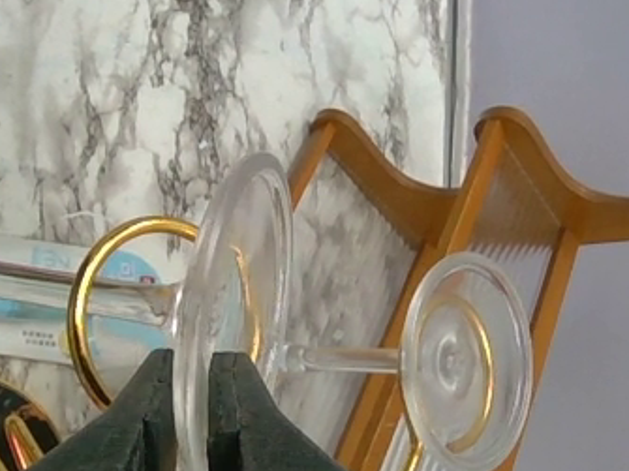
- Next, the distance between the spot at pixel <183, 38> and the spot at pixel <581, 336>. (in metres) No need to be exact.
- Somewhere around 0.42 metres.
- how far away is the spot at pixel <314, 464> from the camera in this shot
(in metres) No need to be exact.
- 0.09 metres, roughly.
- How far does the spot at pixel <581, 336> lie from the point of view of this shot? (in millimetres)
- It's roughly 665 millimetres from the lens.
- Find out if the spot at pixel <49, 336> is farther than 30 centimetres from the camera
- Yep.
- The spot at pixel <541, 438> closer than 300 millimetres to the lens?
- Nope.
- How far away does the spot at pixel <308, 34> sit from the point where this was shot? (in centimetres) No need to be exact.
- That's 65 centimetres.
